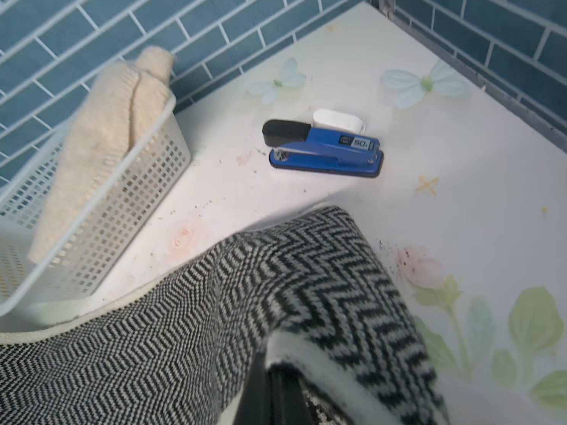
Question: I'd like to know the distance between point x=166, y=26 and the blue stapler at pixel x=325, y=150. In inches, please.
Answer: ~15.1 in

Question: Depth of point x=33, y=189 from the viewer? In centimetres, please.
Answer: ~41.6 cm

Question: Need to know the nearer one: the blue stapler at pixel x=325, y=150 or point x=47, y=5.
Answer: The blue stapler at pixel x=325, y=150

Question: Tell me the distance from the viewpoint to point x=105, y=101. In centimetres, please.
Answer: ~35.4 cm

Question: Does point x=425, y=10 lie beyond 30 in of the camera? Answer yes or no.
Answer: No

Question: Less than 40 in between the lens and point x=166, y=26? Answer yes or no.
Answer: Yes

